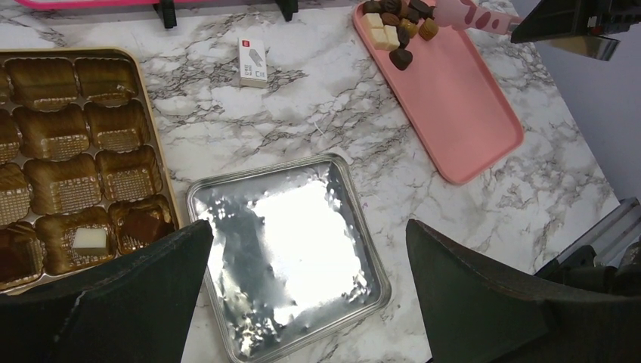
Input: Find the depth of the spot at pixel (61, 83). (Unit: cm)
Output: 27.2 cm
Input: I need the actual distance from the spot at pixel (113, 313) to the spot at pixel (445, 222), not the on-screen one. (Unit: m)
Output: 0.427 m
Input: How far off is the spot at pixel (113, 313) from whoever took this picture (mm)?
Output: 78 mm
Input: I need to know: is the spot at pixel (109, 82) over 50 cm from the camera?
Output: no
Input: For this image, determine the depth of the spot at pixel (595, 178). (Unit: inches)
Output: 24.8 in
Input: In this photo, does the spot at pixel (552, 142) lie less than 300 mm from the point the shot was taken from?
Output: no
